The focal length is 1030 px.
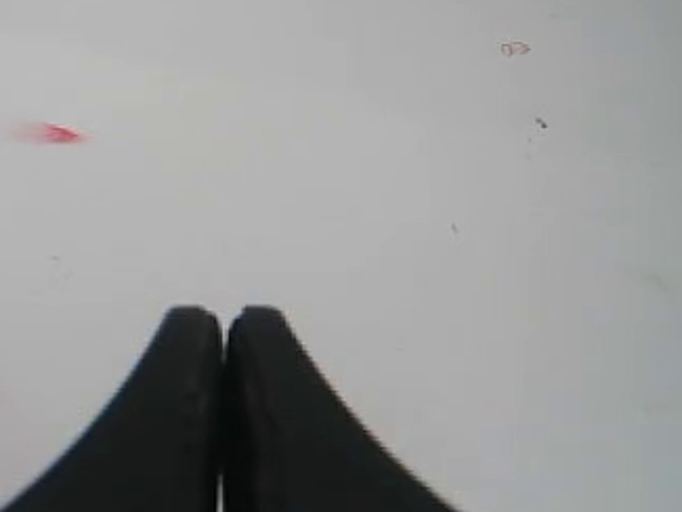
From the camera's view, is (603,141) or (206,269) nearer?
(206,269)

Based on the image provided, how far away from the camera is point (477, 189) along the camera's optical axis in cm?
45.9

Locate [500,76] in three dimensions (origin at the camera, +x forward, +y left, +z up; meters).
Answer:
(0.536, -0.081, 0.092)

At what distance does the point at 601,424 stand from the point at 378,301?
0.085 m

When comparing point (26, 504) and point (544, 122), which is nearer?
point (26, 504)

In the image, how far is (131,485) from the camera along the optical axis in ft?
0.256

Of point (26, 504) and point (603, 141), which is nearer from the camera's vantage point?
point (26, 504)

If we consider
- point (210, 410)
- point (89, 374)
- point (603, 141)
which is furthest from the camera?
point (603, 141)

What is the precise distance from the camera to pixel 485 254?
42.6cm

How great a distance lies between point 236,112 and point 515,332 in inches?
6.52

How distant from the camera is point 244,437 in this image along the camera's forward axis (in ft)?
0.309

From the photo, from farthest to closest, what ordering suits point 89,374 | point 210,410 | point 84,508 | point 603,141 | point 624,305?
point 603,141
point 624,305
point 89,374
point 210,410
point 84,508

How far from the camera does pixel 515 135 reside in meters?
0.497

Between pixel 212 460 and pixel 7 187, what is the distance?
13.24 inches

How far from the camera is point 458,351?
0.383 m

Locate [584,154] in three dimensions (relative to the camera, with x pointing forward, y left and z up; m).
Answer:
(0.494, -0.111, 0.048)

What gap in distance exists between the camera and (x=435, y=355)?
14.92 inches

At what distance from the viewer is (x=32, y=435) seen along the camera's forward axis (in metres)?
0.322

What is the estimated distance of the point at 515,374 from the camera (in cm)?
38.0

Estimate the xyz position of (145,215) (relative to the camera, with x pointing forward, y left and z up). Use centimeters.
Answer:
(41.0, 7.8, 1.6)

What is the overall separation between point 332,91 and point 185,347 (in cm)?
40.7

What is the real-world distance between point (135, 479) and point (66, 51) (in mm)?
447

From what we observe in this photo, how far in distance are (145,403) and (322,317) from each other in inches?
11.48
